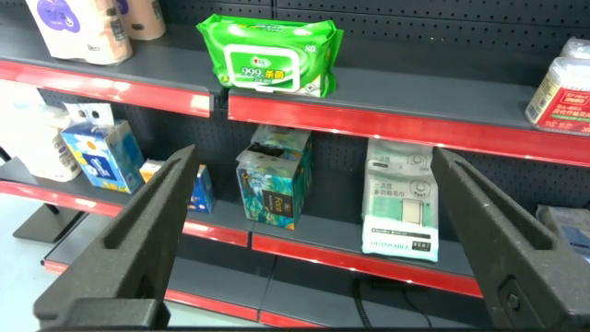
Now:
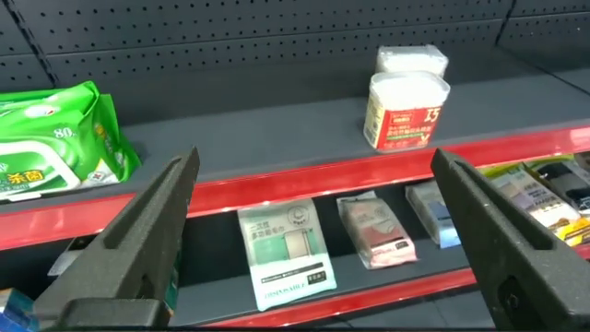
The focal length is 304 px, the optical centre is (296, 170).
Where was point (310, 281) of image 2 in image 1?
[414, 246]
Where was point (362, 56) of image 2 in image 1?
[538, 54]
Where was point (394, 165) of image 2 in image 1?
[549, 143]
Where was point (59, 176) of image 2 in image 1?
[291, 79]
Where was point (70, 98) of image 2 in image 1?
[319, 27]
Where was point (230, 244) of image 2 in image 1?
[348, 197]
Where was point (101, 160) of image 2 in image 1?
[319, 76]
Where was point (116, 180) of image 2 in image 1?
[318, 95]
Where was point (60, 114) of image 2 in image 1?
[312, 36]
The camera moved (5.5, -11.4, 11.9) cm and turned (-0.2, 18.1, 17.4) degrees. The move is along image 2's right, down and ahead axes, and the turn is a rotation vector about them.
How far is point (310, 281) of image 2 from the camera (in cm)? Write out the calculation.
In image 1: (414, 246)
Lens distortion: small
With the camera's turn undone = (414, 246) rotated by (0.2, -18.1, -17.4) degrees = (329, 217)
Parallax in y = 217 - 281 = -64 px
Pixels from centre = 217 - 170 = 47 px
Depth = (focal length * move down - pixels from centre * move ahead) / parallax = (304 * (-11.4) - 47 * 11.9) / (-64) = (-3465.6 - 559.3) / (-64) = -4024.9 / (-64) = 62.9 cm
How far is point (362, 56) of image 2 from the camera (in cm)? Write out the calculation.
In image 1: (538, 54)
Lens distortion: small
With the camera's turn undone = (538, 54) rotated by (0.2, -18.1, -17.4) degrees = (374, 26)
Parallax in y = 26 - 56 = -30 px
Pixels from centre = 26 - 170 = -144 px
Depth = (focal length * move down - pixels from centre * move ahead) / parallax = (304 * (-11.4) - (-144) * 11.9) / (-30) = (-3465.6 - (-1713.6)) / (-30) = -1752 / (-30) = 58.4 cm
